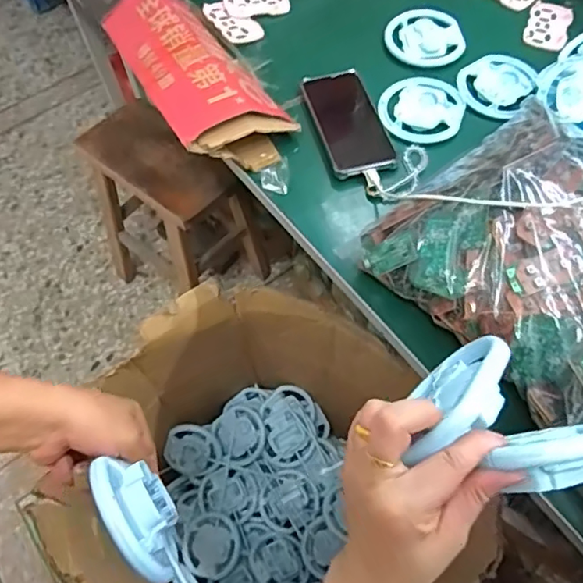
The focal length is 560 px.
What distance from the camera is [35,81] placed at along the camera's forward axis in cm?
178.0

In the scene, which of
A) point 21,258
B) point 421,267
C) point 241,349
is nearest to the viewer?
point 421,267

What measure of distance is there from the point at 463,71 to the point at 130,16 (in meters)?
0.432

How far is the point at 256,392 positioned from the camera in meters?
1.105

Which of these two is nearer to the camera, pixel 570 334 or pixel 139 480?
pixel 139 480

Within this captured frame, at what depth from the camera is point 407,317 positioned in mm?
564

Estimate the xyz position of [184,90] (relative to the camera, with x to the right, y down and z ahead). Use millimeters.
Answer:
(-119, -224, 626)

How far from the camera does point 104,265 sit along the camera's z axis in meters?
1.487

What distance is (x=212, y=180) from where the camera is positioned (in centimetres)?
104.3

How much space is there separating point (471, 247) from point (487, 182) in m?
0.069

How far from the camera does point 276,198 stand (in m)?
0.632

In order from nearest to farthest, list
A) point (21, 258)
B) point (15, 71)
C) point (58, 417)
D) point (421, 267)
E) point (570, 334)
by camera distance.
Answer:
point (58, 417), point (570, 334), point (421, 267), point (21, 258), point (15, 71)

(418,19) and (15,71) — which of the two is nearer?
(418,19)

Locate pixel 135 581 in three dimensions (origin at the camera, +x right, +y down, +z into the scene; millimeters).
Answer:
(-218, 406, 779)

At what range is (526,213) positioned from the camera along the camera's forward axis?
1.572 ft

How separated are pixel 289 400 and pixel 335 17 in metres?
0.650

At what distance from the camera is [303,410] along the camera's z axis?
3.419 ft

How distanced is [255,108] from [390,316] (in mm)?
274

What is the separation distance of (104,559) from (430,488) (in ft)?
2.051

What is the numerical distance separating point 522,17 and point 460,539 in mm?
752

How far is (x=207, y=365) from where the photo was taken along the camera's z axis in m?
0.903

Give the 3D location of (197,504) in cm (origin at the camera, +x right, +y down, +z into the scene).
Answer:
(-16.6, 37.7, 98.4)

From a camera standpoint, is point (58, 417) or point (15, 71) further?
point (15, 71)
